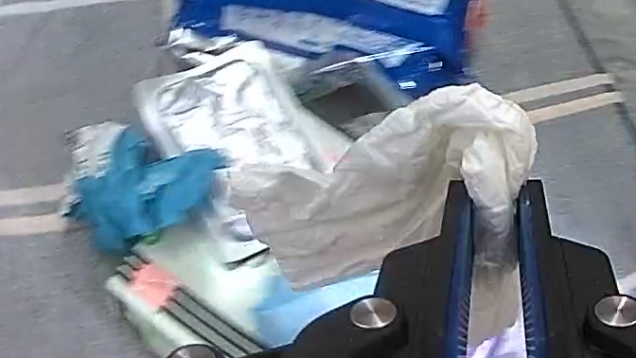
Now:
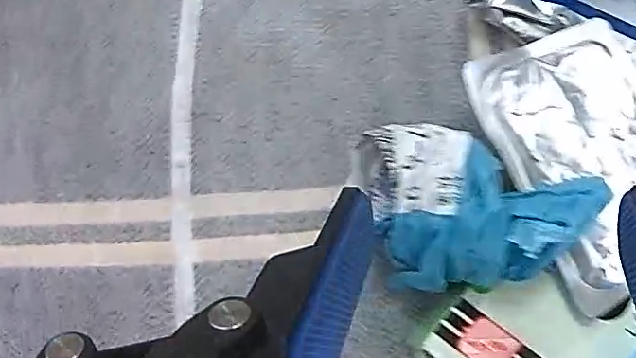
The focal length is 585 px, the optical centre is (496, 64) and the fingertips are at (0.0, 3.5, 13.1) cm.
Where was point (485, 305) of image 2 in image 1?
[152, 254]
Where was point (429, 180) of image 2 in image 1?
[94, 155]
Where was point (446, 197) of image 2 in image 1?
[102, 165]
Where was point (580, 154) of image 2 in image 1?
[218, 138]
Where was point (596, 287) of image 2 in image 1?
[235, 239]
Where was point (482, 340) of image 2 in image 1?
[149, 280]
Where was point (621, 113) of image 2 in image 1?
[260, 107]
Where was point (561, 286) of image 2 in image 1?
[208, 238]
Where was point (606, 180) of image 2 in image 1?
[226, 152]
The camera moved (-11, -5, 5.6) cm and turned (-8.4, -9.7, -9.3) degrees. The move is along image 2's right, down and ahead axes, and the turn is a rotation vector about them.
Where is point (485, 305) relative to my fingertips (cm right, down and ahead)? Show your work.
Match in image 1: (152, 254)
Lens distortion: too large to triangulate
Depth ≈ 17.3 cm
Right of the camera ≈ -0.3 cm
Down from the camera ≈ 7.6 cm
Offset = (right, down, depth) − fingertips = (-0.3, 7.6, 17.3) − (0.0, 3.5, 13.1) = (-0.3, 4.1, 4.2) cm
Would the fingertips close on that exact spot? no
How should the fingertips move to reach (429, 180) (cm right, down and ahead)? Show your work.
Match in image 1: (94, 155)
Lens distortion: too large to triangulate
Depth ≈ 16.1 cm
Right of the camera = (x − centre x) × depth / focal length = (429 − 496) × 16.1 / 585 = -1.8 cm
Down from the camera = (y − centre y) × depth / focal length = (180 − 64) × 16.1 / 585 = 3.2 cm
Offset = (right, down, depth) − fingertips = (-1.8, 3.2, 16.1) − (0.0, 3.5, 13.1) = (-1.8, -0.3, 3.0) cm
Would the fingertips close on that exact spot? no
